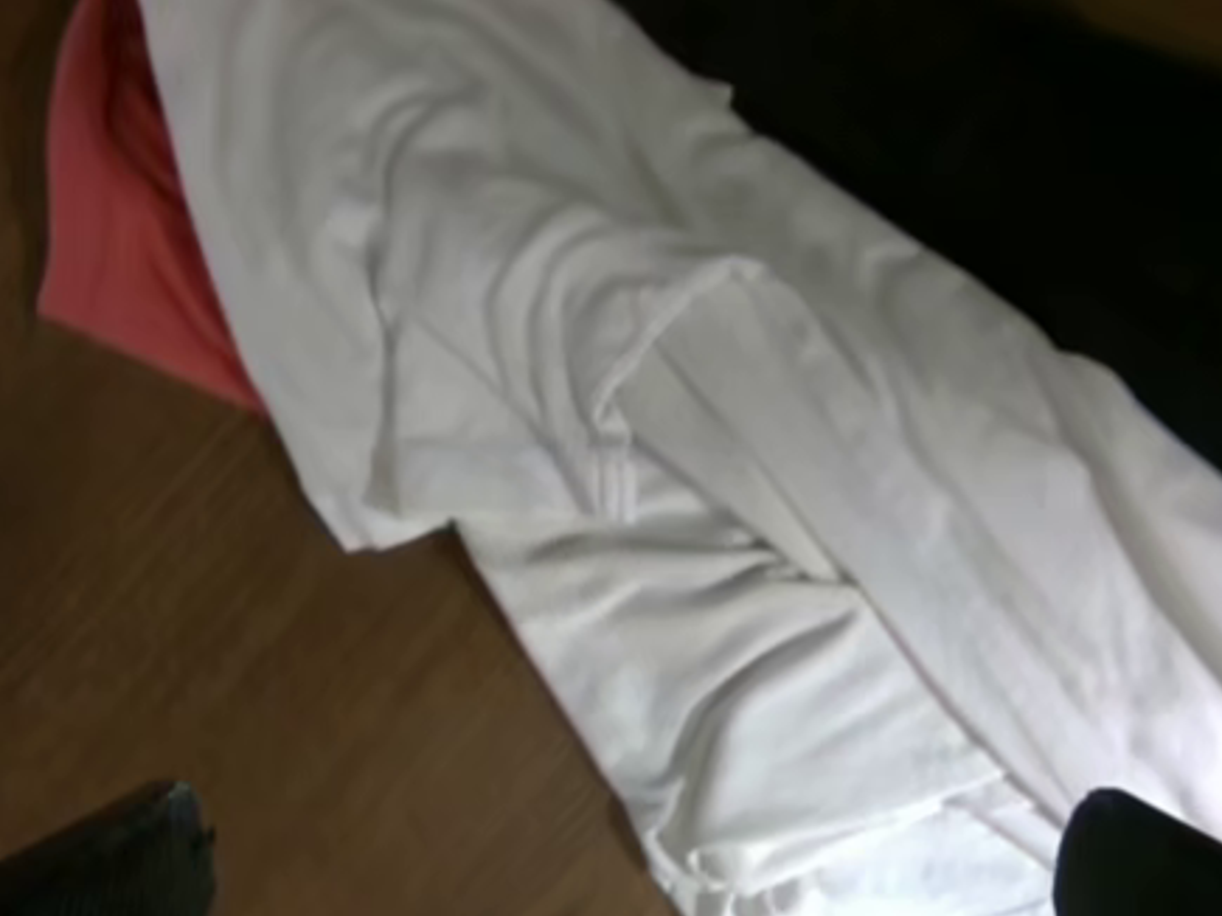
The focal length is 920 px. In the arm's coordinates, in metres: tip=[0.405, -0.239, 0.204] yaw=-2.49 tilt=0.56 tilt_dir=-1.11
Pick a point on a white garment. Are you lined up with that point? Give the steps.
White garment: at (543, 273)
Going straight down, the gripper lands at: (559, 676)
Gap right in the picture ~ -0.009 m
Gap up in the picture ~ 0.122 m
Picture right, in the arm's axes = (cos(yaw), sin(yaw)) = (cos(-2.49), sin(-2.49)) = (-0.795, -0.606)
Picture up, in the arm's axes = (-sin(yaw), cos(yaw)) = (0.606, -0.795)
Move = gap right * picture right + gap up * picture up = -0.009 * (-0.795, -0.606) + 0.122 * (0.606, -0.795) = (0.081, -0.092) m
New position = tip + move = (0.405, -0.239) + (0.081, -0.092) = (0.486, -0.331) m
Length of the move = sqrt(0.081**2 + (-0.092)**2) = 0.123 m
Lined up (within 0.02 m)? 0.123 >= 0.02, so no
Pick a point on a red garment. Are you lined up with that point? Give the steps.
Red garment: at (125, 288)
Going straight down, the gripper lands at: (559, 676)
Gap right in the picture ~ -0.141 m
Gap up in the picture ~ 0.122 m
Picture right, in the arm's axes = (cos(yaw), sin(yaw)) = (cos(-2.49), sin(-2.49)) = (-0.795, -0.606)
Picture up, in the arm's axes = (-sin(yaw), cos(yaw)) = (0.606, -0.795)
Move = gap right * picture right + gap up * picture up = -0.141 * (-0.795, -0.606) + 0.122 * (0.606, -0.795) = (0.186, -0.012) m
New position = tip + move = (0.405, -0.239) + (0.186, -0.012) = (0.591, -0.251) m
Length of the move = sqrt(0.186**2 + (-0.012)**2) = 0.186 m
Lined up (within 0.02 m)? 0.186 >= 0.02, so no
